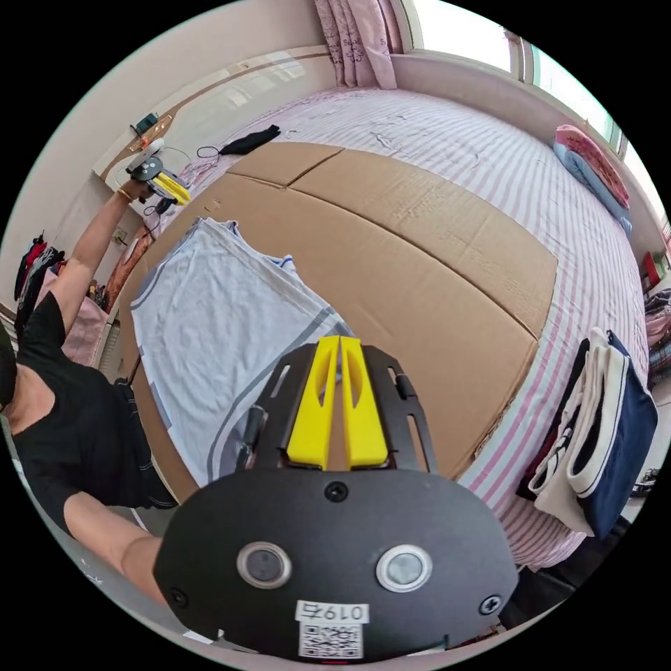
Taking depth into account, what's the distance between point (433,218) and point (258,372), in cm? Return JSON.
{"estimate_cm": 45.0}
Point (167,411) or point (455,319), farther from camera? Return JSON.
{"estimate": "point (167,411)"}
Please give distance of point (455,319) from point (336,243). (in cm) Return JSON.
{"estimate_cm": 25.7}
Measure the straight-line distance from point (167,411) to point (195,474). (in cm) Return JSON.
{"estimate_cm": 15.7}
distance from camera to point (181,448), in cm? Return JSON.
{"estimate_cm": 30.2}
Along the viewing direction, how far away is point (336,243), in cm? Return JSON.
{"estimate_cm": 35.9}
